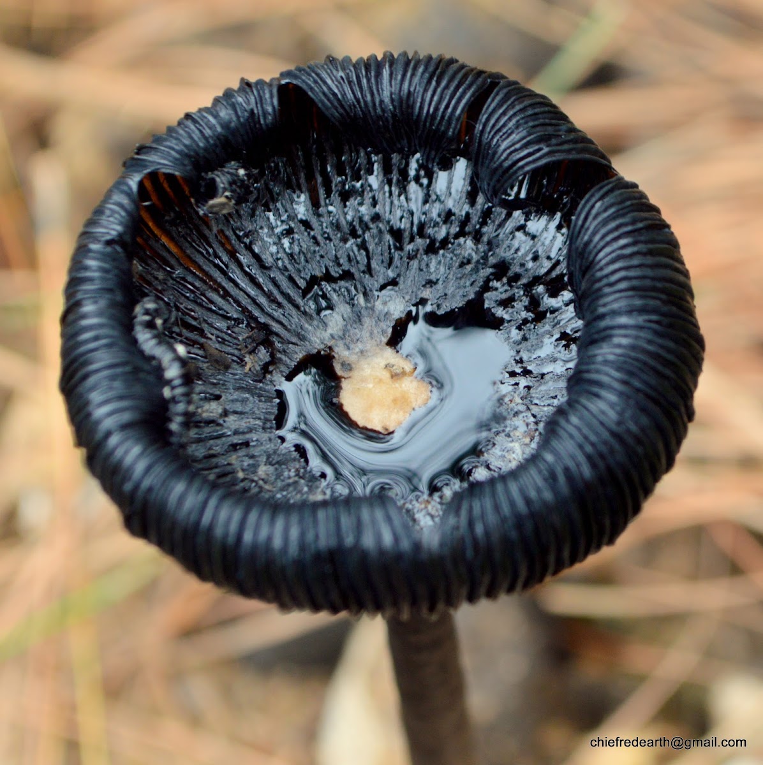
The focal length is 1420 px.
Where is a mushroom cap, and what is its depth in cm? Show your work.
Location: (377, 531)
Edge pixels: (65, 370), (698, 333)
Span in pixels = sqrt((698 - 65)**2 + (370 - 333)**2) = 634 px
True span ~ 4.1 cm
Depth = focal length * true span / span in pixels = 1420 * 4.1 / 634 = 9.2 cm
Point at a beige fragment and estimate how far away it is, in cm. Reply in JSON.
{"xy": [380, 389], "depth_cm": 10.9}
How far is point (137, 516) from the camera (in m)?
0.09
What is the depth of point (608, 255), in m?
0.09
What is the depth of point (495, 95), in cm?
10.2
